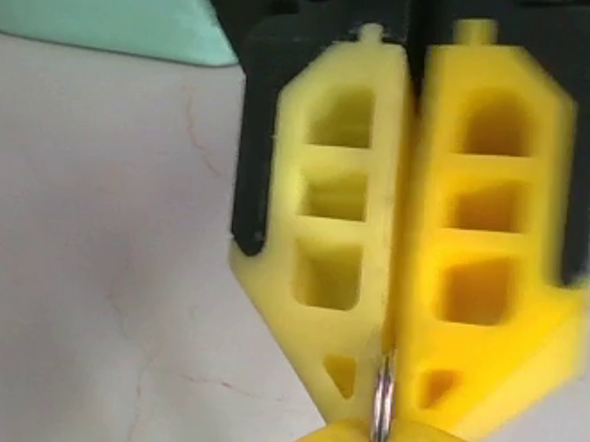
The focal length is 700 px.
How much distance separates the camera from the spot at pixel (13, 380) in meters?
0.290m from the camera.
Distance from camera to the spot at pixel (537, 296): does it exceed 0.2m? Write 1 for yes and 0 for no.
0
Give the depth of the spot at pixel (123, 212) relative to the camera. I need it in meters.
Close to 0.384m.
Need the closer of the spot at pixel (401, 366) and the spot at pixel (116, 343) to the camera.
I'd say the spot at pixel (401, 366).
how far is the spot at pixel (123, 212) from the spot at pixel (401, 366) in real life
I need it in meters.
Best guess: 0.307m.
